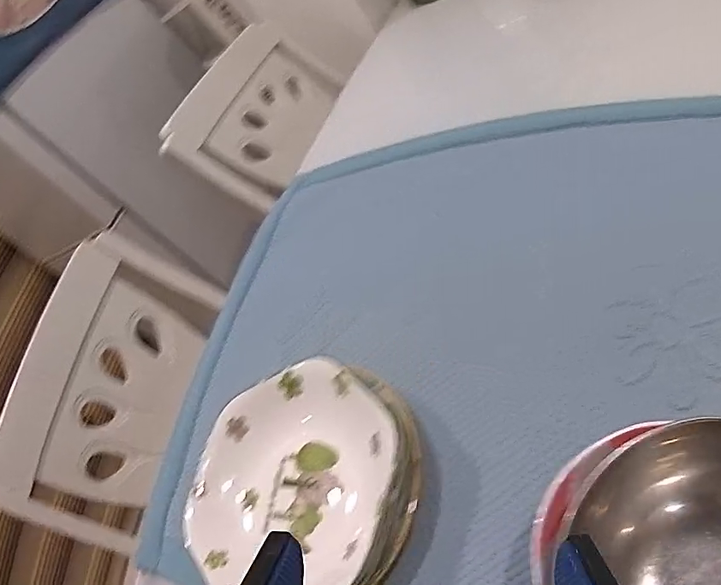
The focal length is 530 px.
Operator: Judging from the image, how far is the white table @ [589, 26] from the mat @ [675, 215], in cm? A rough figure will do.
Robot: About 38 cm
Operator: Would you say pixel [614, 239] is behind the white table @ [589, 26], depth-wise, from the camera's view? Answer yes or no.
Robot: No
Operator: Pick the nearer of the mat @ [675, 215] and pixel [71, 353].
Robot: The mat @ [675, 215]
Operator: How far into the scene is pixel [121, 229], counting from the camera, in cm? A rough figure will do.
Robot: About 108 cm
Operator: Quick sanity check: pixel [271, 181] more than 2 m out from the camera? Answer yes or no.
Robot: No
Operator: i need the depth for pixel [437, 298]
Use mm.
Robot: About 419 mm
